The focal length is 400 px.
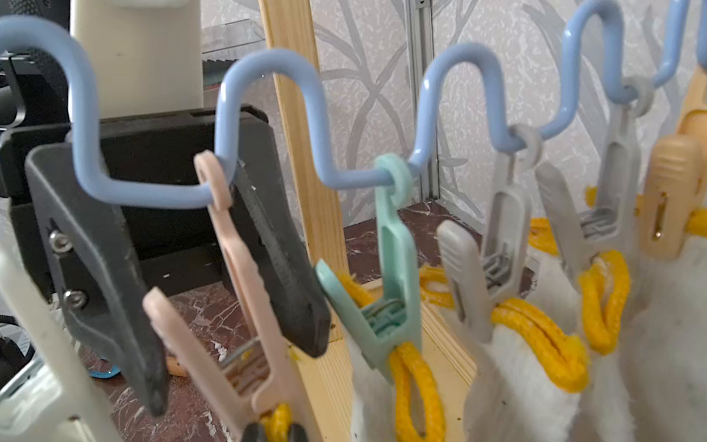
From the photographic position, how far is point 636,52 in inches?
18.85

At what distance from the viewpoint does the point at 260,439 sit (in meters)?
0.085

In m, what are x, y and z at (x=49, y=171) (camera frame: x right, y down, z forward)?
(-0.092, -0.014, 0.107)

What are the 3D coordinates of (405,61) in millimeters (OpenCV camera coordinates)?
(90, -284, 803)

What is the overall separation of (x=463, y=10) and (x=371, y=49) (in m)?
0.166

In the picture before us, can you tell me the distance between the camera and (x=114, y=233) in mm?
101

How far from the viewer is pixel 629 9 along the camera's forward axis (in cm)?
47.2

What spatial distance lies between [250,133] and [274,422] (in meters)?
0.095

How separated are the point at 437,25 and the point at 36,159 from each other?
0.746m

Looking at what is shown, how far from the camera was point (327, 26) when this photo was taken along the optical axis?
28.56 inches

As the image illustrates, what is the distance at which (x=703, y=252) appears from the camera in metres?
0.197

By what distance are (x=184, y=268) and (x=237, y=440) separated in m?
0.088

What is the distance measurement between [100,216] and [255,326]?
0.173 ft

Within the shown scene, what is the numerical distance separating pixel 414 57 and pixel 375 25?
93mm

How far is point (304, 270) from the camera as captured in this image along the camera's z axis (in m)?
0.119

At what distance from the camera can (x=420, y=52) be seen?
2.569 feet

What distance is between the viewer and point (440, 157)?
87.3 cm

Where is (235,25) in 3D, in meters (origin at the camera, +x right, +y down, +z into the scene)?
(-0.203, -0.310, 0.656)
